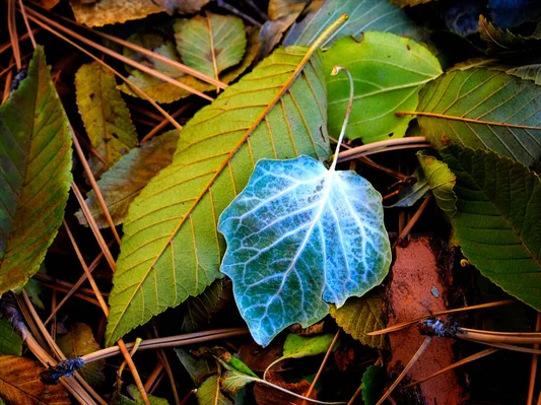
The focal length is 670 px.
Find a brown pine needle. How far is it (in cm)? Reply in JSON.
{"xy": [441, 314], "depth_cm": 20.1}
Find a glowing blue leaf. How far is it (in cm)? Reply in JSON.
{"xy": [301, 244], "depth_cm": 20.2}
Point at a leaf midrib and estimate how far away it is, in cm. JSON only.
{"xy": [216, 176], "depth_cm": 21.2}
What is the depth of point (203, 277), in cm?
20.4
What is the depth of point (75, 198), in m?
0.237
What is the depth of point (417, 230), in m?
0.219
